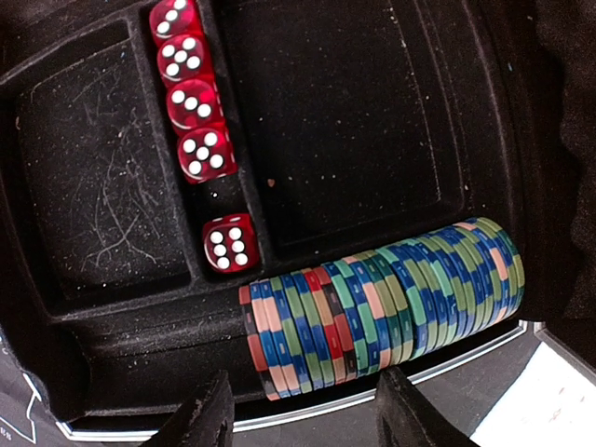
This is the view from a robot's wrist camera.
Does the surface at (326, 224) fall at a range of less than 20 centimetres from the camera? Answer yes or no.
Yes.
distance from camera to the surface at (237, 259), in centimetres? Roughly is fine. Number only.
10
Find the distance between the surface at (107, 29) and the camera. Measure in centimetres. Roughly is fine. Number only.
8
